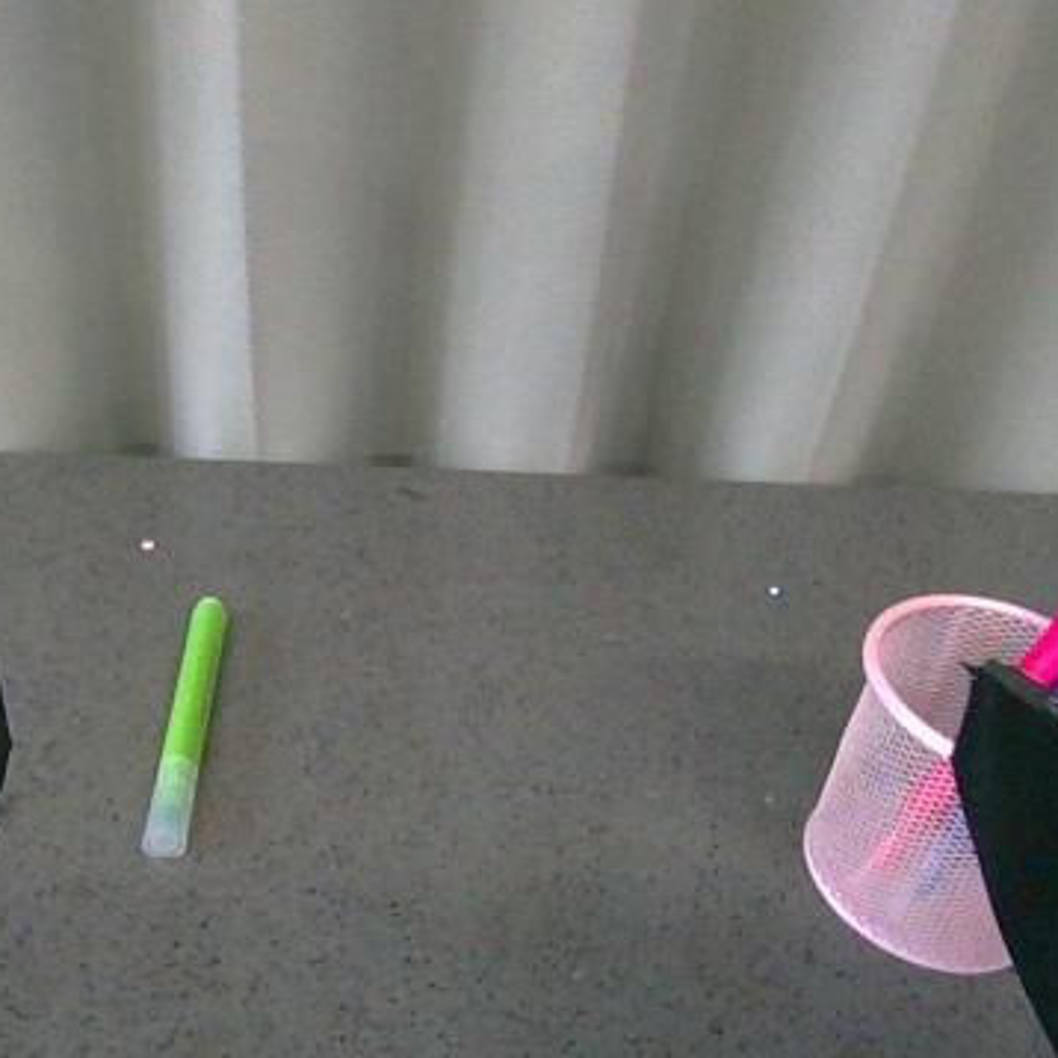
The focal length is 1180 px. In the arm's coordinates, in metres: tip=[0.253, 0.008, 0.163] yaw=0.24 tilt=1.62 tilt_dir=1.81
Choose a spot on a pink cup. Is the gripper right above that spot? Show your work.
Pink cup: at (920, 802)
Where the gripper would land: below the image
Gap right in the image ≈ 0.175 m
Gap up in the image ≈ 0.202 m
Image right, in the arm's axes = (cos(yaw), sin(yaw)) = (cos(0.24), sin(0.24)) = (0.971, 0.238)
Image up, in the arm's axes = (-sin(yaw), cos(yaw)) = (-0.238, 0.971)
Move = gap right · image right + gap up · image up = 0.175 · (0.971, 0.238) + 0.202 · (-0.238, 0.971) = (0.122, 0.238) m
Goal = tip + move = (0.253, 0.008) + (0.122, 0.238) = (0.375, 0.246) m
Length of the move = √(0.122² + 0.238²) = 0.267 m
Lined up (within 0.02 m)? 0.267 ≥ 0.02, so no
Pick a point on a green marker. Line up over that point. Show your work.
Green marker: at (187, 725)
Where the gripper would land: below the image
Gap right in the image ≈ -0.072 m
Gap up in the image ≈ 0.286 m
Image right, in the arm's axes = (cos(yaw), sin(yaw)) = (cos(0.24), sin(0.24)) = (0.971, 0.238)
Image up, in the arm's axes = (-sin(yaw), cos(yaw)) = (-0.238, 0.971)
Move = gap right · image right + gap up · image up = -0.072 · (0.971, 0.238) + 0.286 · (-0.238, 0.971) = (-0.138, 0.261) m
Goal = tip + move = (0.253, 0.008) + (-0.138, 0.261) = (0.115, 0.269) m
Length of the move = √((-0.138)² + 0.261²) = 0.295 m
Already lined up (within 0.02 m)? 0.295 ≥ 0.02, so no
